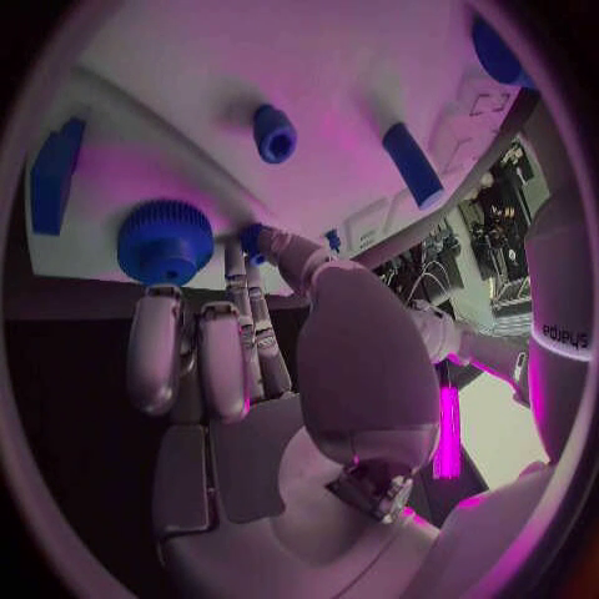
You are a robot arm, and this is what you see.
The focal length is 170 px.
depth of the surface at column 212, row 176 Answer: I'd estimate 71 mm.
Distance from camera to the surface at column 195, row 207: does it exceed 200 mm? Write 1 for yes and 0 for no. Answer: 0
Estimate how far from the lens the surface at column 345, row 177 is. Answer: The depth is 100 mm.
the surface at column 221, row 146 further than 80 mm from cam
Write 1 for yes and 0 for no. Answer: 0
How far are the surface at column 345, row 162 and the surface at column 221, row 146 from each other? Answer: Roughly 70 mm.
